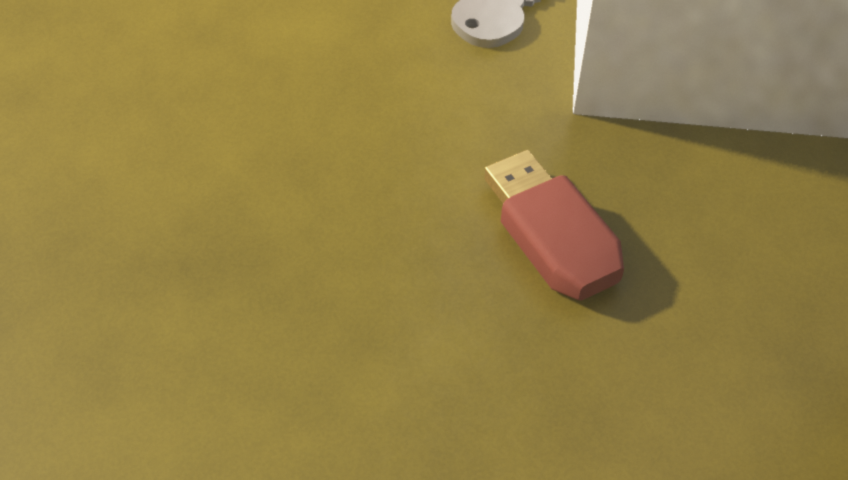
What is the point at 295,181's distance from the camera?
0.26 metres

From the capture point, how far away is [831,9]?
9.39 inches

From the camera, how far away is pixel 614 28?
250 millimetres

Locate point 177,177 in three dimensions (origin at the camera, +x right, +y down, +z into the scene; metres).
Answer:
(-0.059, -0.015, 0.259)

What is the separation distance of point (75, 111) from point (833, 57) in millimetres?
184

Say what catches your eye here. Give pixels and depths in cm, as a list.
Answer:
- USB stick (556, 227): 23.9 cm

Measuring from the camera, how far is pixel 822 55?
249 mm

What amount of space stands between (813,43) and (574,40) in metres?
0.07

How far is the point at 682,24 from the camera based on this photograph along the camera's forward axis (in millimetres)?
247

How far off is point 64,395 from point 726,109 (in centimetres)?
16.8

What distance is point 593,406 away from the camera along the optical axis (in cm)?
22.2

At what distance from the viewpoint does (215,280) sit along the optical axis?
241 mm

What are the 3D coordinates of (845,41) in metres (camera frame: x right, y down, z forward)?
(0.096, -0.045, 0.245)

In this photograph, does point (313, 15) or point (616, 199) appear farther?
point (313, 15)

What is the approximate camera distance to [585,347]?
23.1cm

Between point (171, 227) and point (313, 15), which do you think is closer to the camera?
point (171, 227)

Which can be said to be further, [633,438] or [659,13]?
[659,13]

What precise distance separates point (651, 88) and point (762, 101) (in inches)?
1.07
